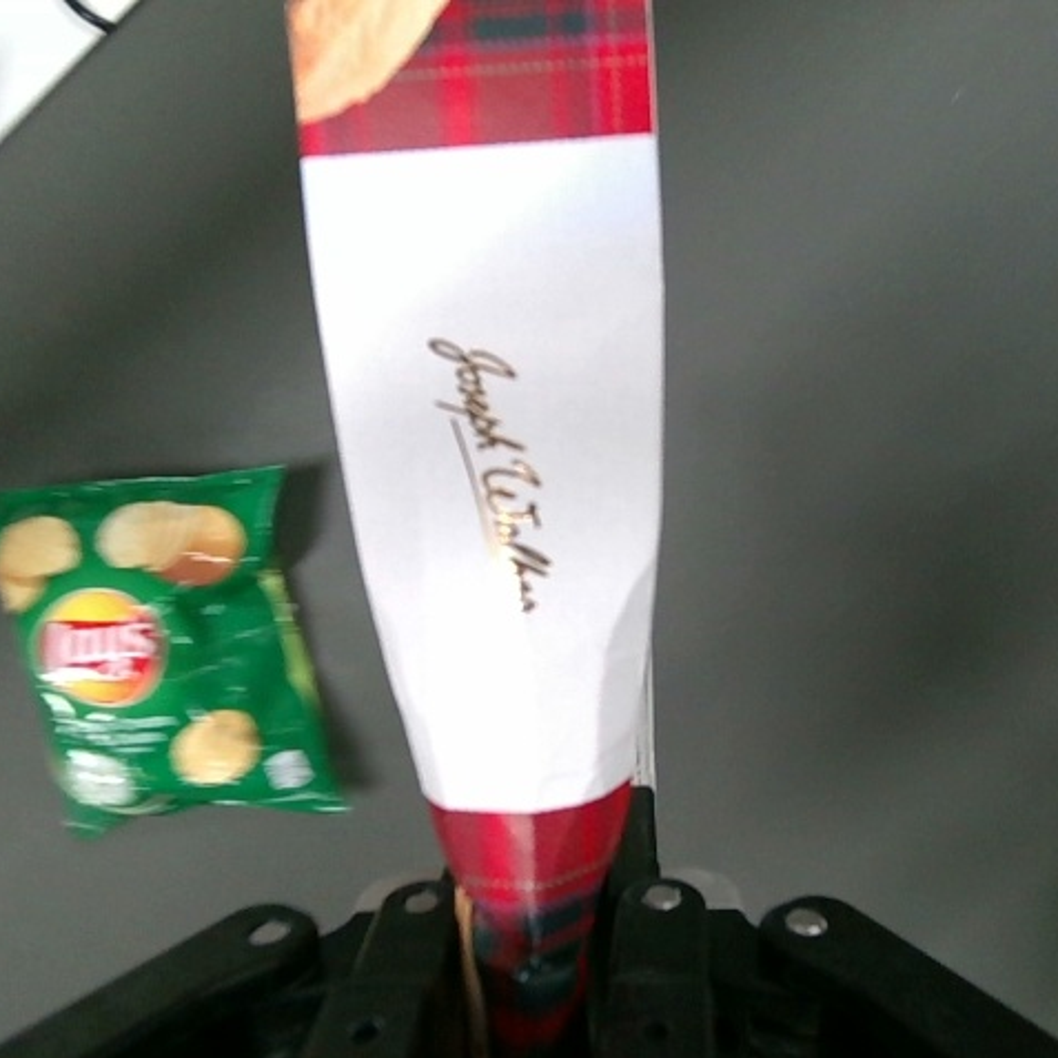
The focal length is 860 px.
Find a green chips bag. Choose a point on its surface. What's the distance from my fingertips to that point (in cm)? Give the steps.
Where the fingertips would meet: at (555, 819), depth ≈ 16.3 cm
Green chips bag: at (140, 588), depth ≈ 43.6 cm
Ahead = object depth - fingertip depth = 43.6 - 16.3 = 27.3 cm
Right of the fingertips ≈ -23.1 cm
Down from the fingertips ≈ -3.0 cm
Total distance = √(ahead² + right² + down²) = √(27.3² + (-23.1)² + (-3.0)²) = 35.9 cm
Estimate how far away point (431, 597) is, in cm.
9.7
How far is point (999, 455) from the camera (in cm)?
48.9
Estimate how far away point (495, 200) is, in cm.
8.5
